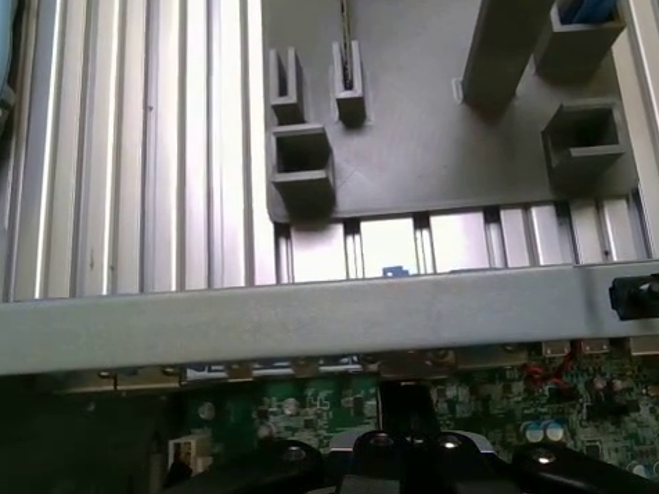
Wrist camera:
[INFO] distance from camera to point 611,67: 30.7 cm
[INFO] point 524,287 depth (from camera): 12.0 cm
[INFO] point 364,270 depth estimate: 30.0 cm
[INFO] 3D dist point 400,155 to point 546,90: 9.3 cm
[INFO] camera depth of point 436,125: 30.8 cm
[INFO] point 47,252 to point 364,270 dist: 18.3 cm
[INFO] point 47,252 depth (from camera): 32.1 cm
